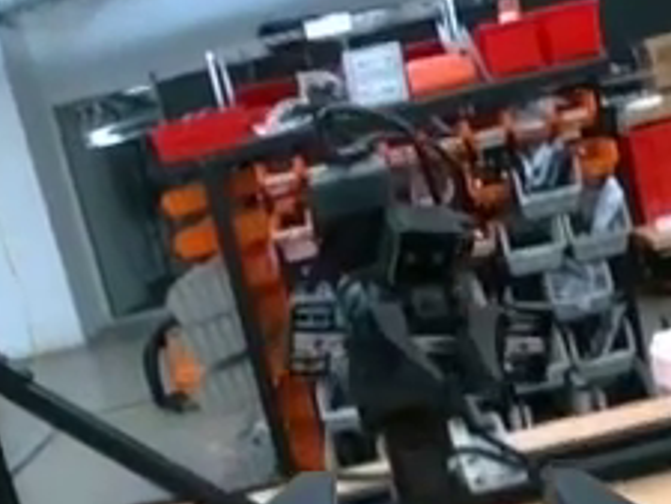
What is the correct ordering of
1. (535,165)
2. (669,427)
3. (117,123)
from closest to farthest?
(669,427), (535,165), (117,123)

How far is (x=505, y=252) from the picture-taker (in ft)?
7.757

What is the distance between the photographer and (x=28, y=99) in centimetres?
538.4

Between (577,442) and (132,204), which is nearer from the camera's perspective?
(577,442)

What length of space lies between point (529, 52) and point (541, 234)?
43.6 cm

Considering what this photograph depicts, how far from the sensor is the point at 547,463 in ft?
2.663

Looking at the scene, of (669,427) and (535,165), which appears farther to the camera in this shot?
(535,165)

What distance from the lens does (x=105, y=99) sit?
5.361 metres

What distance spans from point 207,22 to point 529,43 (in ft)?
10.850

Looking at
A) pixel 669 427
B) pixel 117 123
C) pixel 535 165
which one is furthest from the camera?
pixel 117 123

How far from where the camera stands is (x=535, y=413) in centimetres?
242.0

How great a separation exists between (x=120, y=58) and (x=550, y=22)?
11.455 feet

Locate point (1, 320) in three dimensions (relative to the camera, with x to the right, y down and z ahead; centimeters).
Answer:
(-185.3, 38.8, 534.9)

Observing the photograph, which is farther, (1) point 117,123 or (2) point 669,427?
(1) point 117,123

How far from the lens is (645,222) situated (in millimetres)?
2465

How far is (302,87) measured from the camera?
2462 mm

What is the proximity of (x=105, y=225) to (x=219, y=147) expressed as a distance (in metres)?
2.789

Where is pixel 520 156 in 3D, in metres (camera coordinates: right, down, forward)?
(0.448, -0.226, 2.361)

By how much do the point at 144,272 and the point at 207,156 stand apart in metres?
2.745

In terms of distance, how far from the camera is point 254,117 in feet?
8.947

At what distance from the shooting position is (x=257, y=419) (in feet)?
9.504

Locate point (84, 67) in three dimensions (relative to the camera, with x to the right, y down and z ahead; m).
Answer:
(-1.365, -0.996, 5.384)

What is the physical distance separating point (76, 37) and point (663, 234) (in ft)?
12.848
